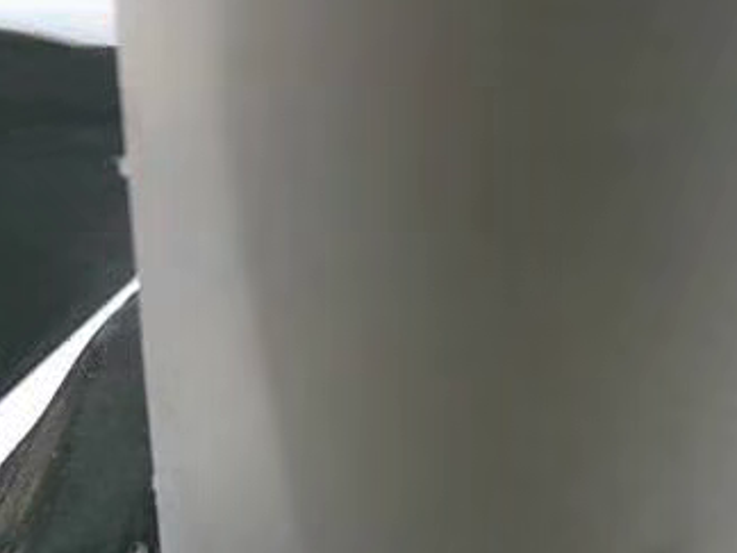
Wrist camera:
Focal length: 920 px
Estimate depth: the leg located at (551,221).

Estimated at 48 millimeters.

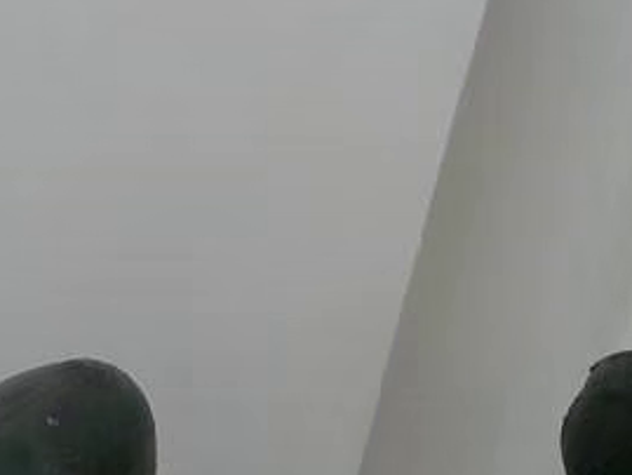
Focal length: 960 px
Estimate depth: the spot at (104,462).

Estimated at 82 millimeters.

